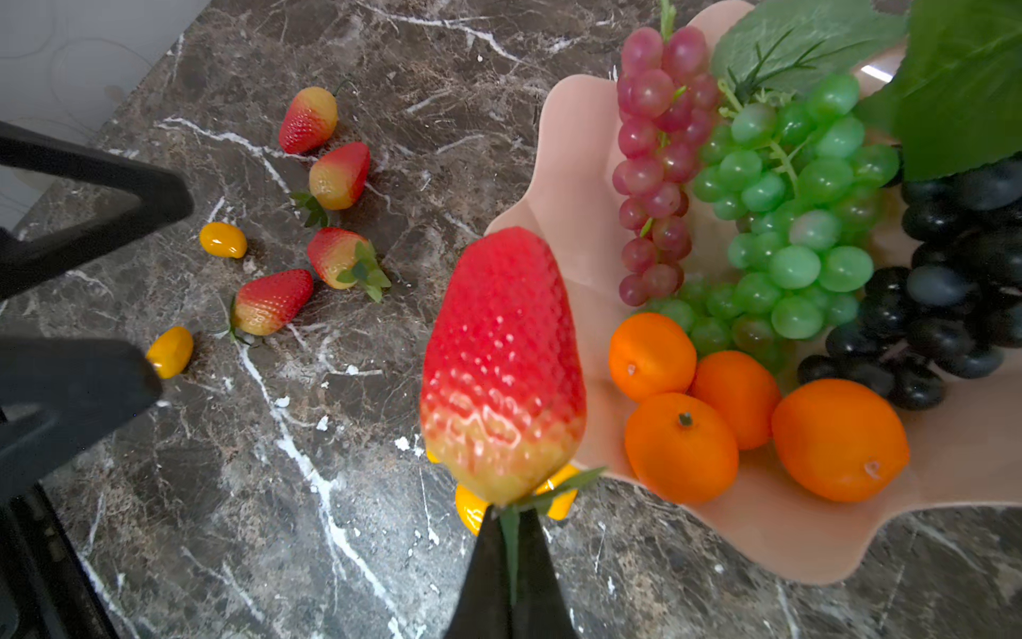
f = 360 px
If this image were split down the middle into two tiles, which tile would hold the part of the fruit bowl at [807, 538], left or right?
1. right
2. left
1
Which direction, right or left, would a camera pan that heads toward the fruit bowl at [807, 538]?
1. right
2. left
1
